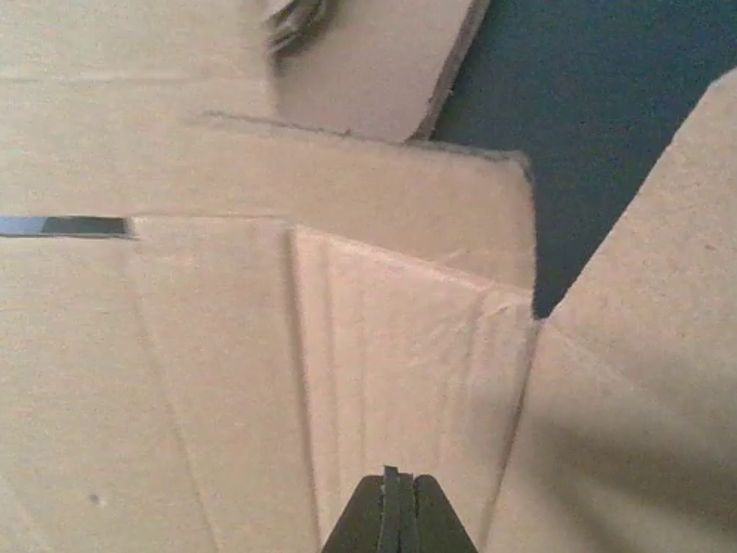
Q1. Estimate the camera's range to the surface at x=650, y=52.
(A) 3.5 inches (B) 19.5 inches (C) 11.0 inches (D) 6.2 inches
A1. C

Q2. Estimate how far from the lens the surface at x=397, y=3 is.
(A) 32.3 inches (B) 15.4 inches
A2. B

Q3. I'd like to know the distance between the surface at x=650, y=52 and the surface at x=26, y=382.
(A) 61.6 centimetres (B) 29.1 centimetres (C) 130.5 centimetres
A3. B

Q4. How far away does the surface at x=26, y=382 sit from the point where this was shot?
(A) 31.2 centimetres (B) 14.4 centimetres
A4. B

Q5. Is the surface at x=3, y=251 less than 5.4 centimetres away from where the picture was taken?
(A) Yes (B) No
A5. B

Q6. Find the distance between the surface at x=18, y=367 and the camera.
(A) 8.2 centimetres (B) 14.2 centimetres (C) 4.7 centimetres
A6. B

